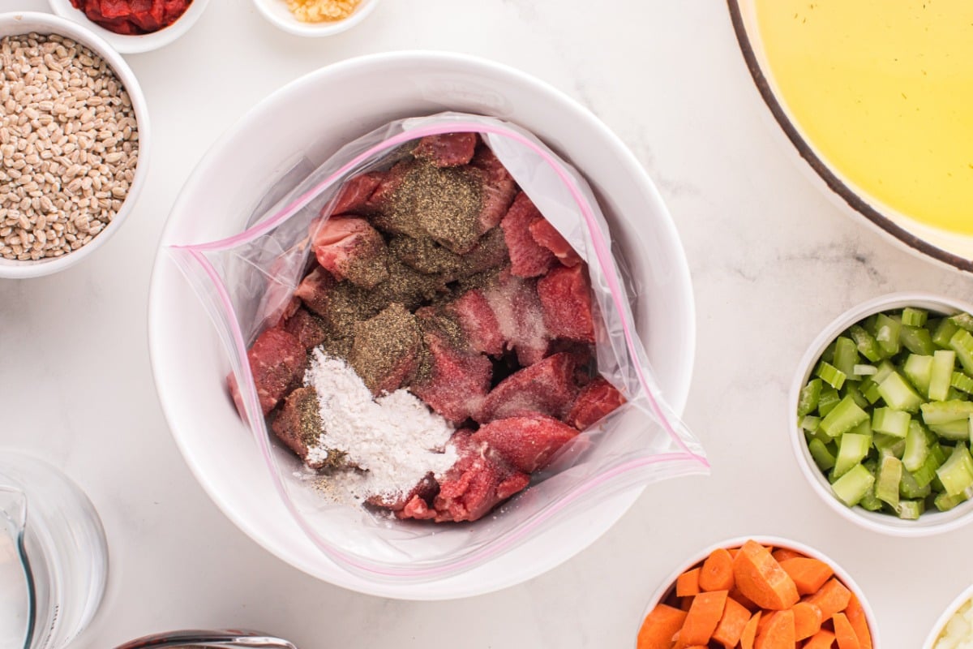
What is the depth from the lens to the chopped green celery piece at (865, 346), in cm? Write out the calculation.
Opposite edges: (855, 325), (876, 362)
True size across the view ≈ 2.3 cm
Apparent size = √((876 - 855)² + (362 - 325)²) = 43 px
Focal length ≈ 1520 px
Distance = focal length × true size / apparent size = 1520 × 2.3 / 43 = 81.3 cm
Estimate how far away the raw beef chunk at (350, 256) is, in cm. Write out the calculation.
Opposite edges: (312, 249), (387, 249)
True size across the view ≈ 3.6 cm
Apparent size = 387 - 312 = 75 px
Distance = focal length × true size / apparent size = 1520 × 3.6 / 75 = 73.0 cm
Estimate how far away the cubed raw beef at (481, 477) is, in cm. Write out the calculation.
Opposite edges: (472, 434), (438, 522)
True size across the view ≈ 4.6 cm
Apparent size = √((472 - 438)² + (522 - 434)²) = 94 px
Distance = focal length × true size / apparent size = 1520 × 4.6 / 94 = 74.4 cm
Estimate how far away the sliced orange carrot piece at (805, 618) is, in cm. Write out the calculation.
Opposite edges: (803, 600), (803, 639)
True size across the view ≈ 2.1 cm
Apparent size = 639 - 600 = 39 px
Distance = focal length × true size / apparent size = 1520 × 2.1 / 39 = 81.8 cm
